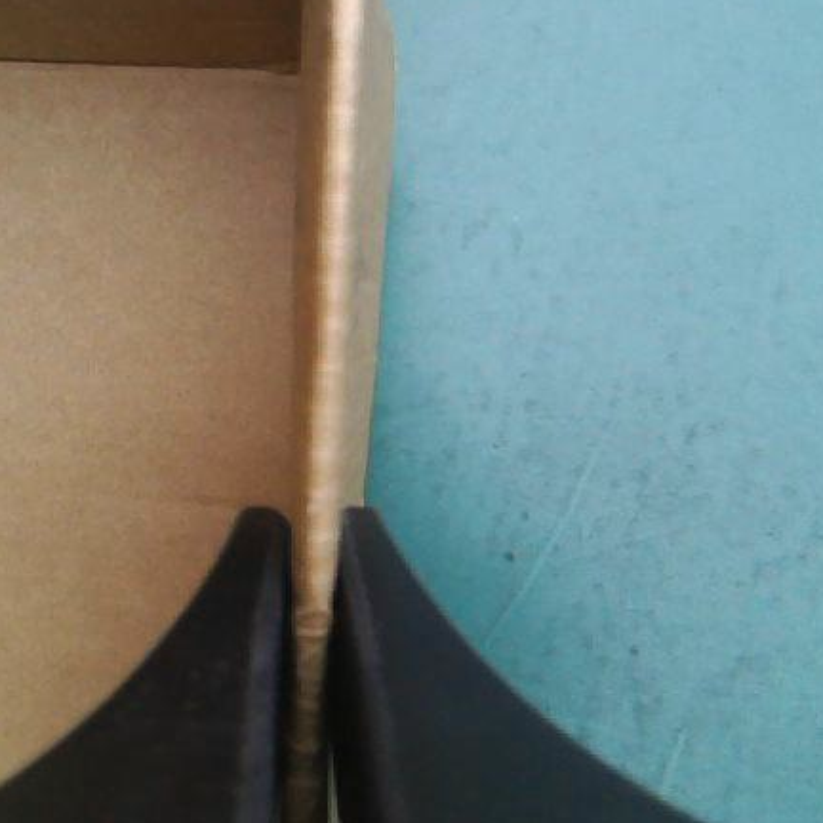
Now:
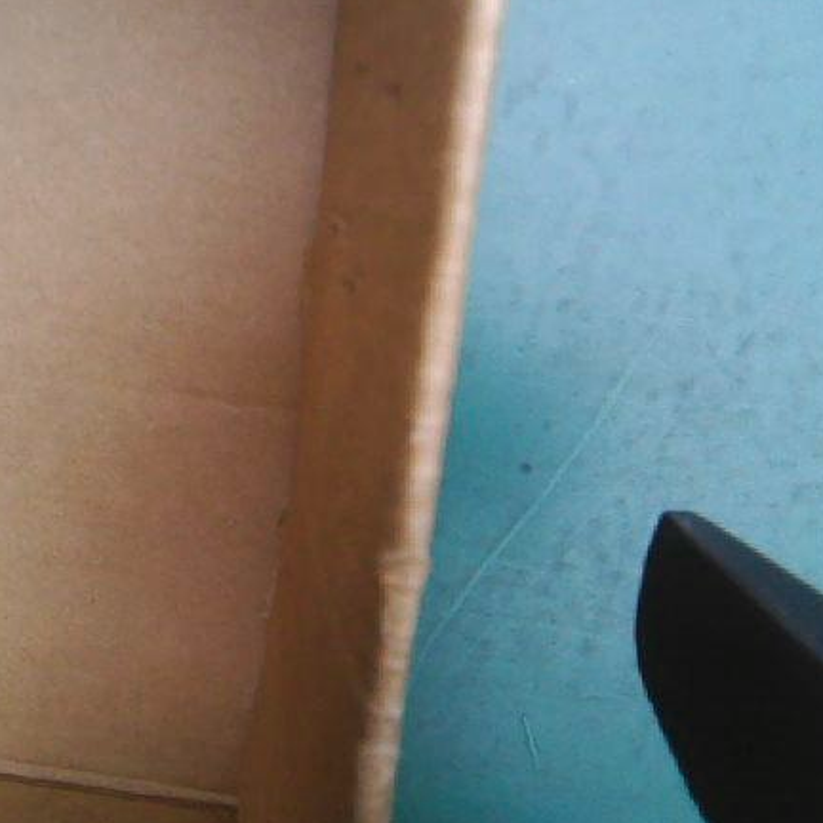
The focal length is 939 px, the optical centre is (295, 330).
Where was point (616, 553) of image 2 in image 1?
[599, 637]
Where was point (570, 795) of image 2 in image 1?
out of view
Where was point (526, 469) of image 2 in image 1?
[510, 558]
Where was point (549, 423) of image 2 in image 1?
[525, 513]
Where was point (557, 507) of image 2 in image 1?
[540, 593]
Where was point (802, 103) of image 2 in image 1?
[710, 228]
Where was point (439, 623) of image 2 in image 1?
hidden
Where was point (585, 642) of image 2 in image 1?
[580, 728]
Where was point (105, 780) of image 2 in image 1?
out of view
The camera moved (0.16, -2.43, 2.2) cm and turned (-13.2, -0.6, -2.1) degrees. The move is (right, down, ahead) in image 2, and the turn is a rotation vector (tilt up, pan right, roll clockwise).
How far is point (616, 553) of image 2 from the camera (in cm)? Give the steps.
Same point in image 1: (599, 637)
Lens distortion: small
With the camera's turn undone = (599, 637) rotated by (13.2, 0.6, 2.1) degrees = (588, 422)
Shift in y = 422 − 553 = -131 px
Pixels from centre = 422 − 330 = 92 px
Depth = (focal length × move down − pixels from centre × move ahead) ÷ shift = (939 × (-2.43) − 92 × 2.2) ÷ (-131) = (-2281.77 − 202.4) ÷ (-131) = -2484.17 ÷ (-131) = 19.0 cm
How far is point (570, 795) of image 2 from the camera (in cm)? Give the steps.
Same point in image 1: out of view, so can't triangulate
Depth ≈ 19.1 cm
